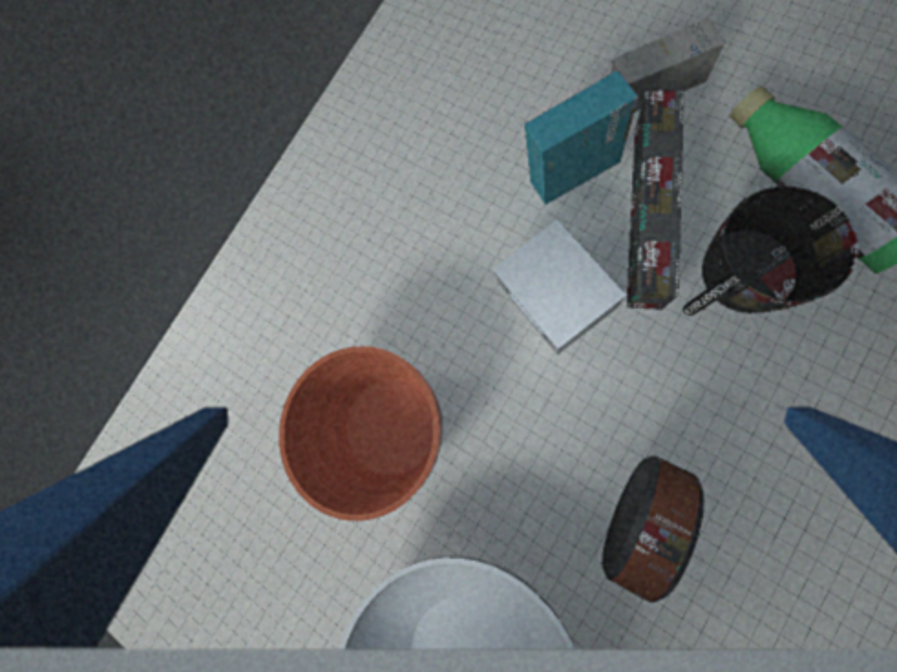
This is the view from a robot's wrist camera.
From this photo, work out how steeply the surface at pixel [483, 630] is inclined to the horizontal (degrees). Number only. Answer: 0
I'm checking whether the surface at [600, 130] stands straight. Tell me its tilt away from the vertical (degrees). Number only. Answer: 1
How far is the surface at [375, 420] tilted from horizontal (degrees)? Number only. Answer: 0
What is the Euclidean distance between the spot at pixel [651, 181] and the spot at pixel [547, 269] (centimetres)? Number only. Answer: 10
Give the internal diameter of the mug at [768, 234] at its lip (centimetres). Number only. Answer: 8
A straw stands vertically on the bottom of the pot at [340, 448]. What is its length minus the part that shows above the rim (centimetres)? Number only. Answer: 8
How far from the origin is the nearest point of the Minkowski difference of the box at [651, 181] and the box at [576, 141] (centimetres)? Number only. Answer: 1
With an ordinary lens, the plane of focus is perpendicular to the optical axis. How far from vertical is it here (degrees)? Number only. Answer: 76
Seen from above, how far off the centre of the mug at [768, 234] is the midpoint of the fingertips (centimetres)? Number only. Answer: 19
